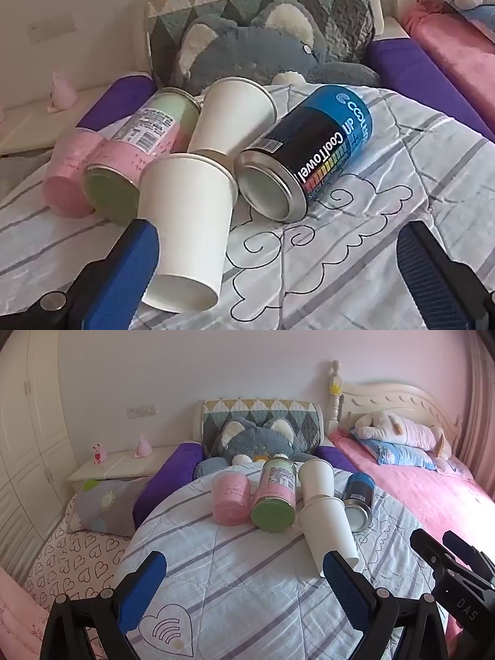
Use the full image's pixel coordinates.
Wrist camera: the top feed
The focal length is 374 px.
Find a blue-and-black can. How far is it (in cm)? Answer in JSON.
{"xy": [307, 150], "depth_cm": 25.6}
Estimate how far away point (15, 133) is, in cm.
117.4
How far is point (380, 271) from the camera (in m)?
0.21
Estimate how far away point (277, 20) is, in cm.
93.5
